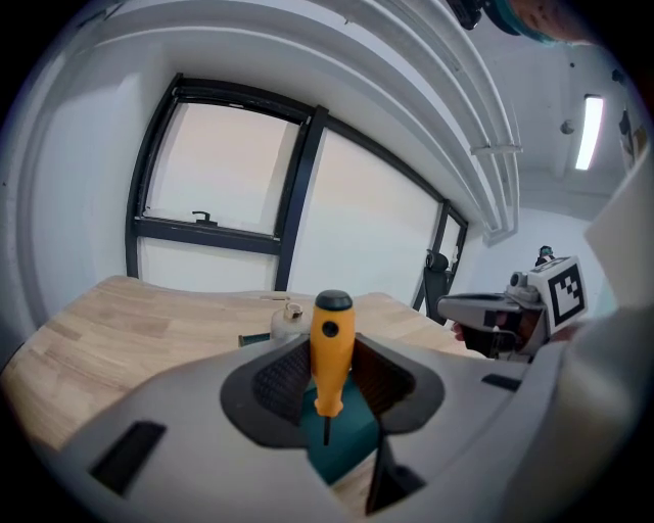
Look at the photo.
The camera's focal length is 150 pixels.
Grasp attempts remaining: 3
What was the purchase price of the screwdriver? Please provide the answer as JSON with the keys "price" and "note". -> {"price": null, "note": "The price cannot be determined from the photo."}
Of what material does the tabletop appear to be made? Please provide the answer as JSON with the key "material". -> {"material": "wood"}
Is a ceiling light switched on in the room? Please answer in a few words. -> Yes, it is on.
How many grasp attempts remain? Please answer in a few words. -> 3 grasp attempts
If I'm looking through this camera, how far away is the spot at pixel <327, 149> in centimetres? Leave out the unit. -> 82.0
